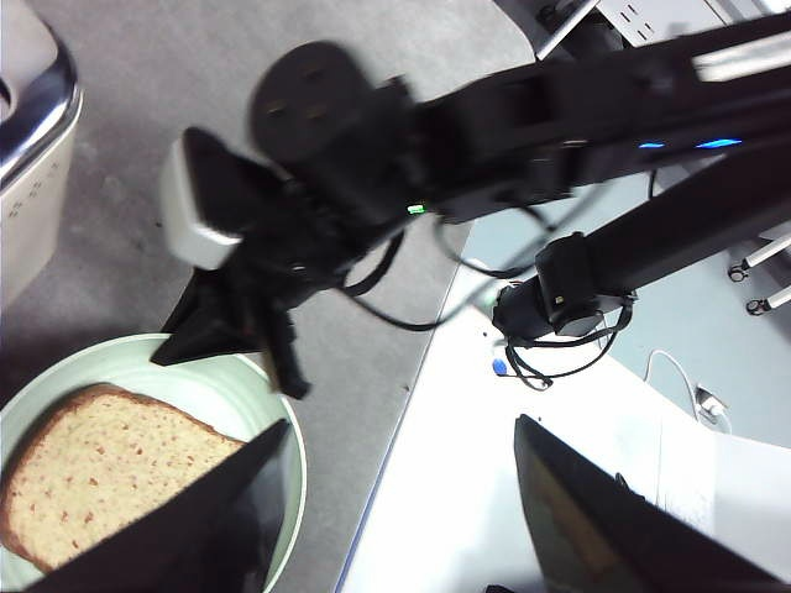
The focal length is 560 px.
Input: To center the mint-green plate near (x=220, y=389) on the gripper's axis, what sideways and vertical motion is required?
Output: Left 13.8 centimeters; down 14.1 centimeters.
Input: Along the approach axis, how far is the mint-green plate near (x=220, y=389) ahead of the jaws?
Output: Roughly 26.3 centimeters.
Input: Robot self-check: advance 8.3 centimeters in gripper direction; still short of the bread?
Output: Yes.
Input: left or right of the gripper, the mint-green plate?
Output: Left.
